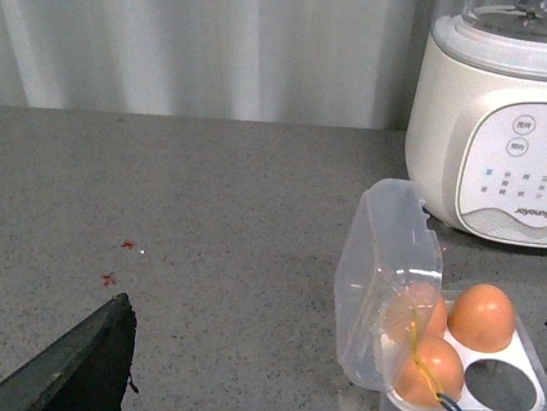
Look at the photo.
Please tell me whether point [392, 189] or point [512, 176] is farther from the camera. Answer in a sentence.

Point [512, 176] is deeper.

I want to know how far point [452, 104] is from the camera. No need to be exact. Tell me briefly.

Close to 43 centimetres.

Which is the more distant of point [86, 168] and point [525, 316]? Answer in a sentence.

I think point [86, 168].

